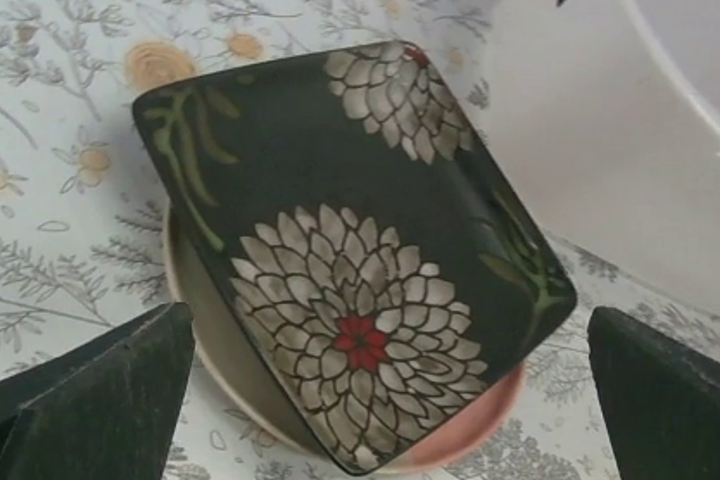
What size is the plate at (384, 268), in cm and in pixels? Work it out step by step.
Physical span ~ 19.4 cm
Edge pixels: (253, 65), (470, 403)
Apparent span = sqrt((470 - 253)**2 + (403 - 65)**2) = 402 px
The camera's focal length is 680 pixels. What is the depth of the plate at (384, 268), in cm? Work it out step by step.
Depth = focal length * physical span / apparent span = 680 * 19.4 / 402 = 32.8 cm
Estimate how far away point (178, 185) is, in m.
0.28
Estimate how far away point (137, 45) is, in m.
0.34
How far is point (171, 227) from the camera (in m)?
0.29
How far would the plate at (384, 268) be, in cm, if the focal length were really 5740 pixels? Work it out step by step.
Depth = focal length * physical span / apparent span = 5740 * 19.4 / 402 = 277.0 cm
